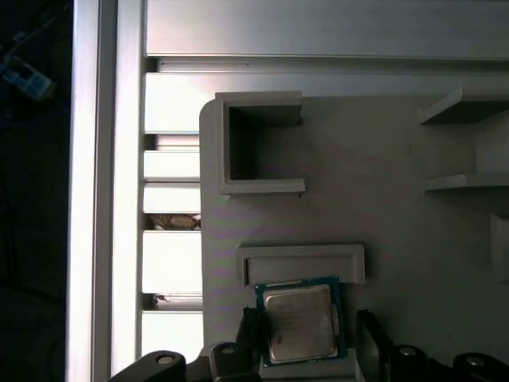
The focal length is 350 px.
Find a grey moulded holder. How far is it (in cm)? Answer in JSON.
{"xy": [506, 120], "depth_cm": 14.8}
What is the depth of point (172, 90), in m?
0.177
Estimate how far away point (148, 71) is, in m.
0.180
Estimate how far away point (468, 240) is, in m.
0.170
